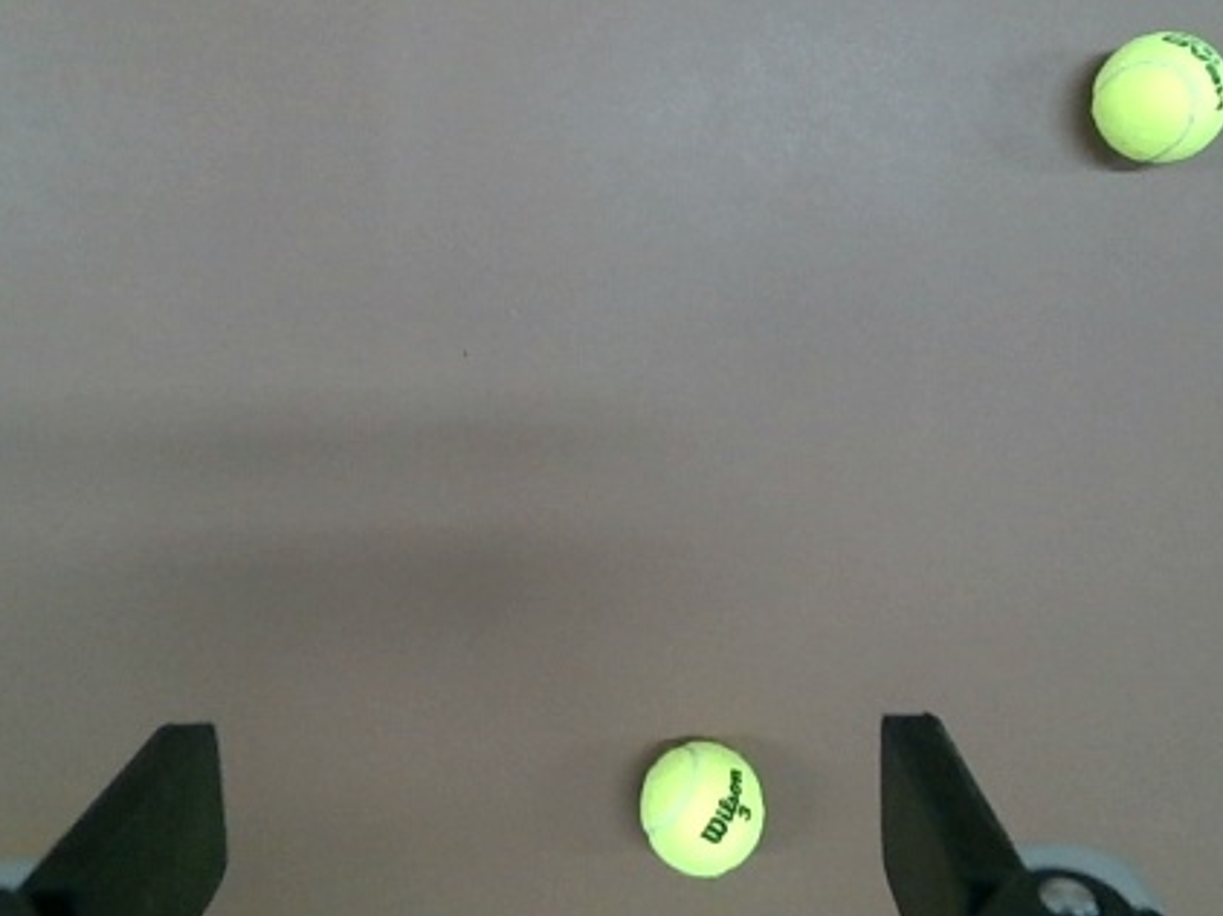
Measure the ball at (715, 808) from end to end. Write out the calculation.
Physical span ≈ 6.6 cm
Edge pixels: (641, 808), (763, 808)
Span in pixels = 763 - 641 = 122 px
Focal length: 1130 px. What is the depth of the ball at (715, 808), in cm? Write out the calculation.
Distance from the camera = focal length · physical span / span in pixels = 1130 · 6.6 / 122 = 61.1 cm
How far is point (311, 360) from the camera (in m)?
0.630
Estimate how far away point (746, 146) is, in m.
0.620
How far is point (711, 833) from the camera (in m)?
0.593
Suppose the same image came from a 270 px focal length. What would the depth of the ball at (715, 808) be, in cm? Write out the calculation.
Distance from the camera = focal length · physical span / span in pixels = 270 · 6.6 / 122 = 14.6 cm
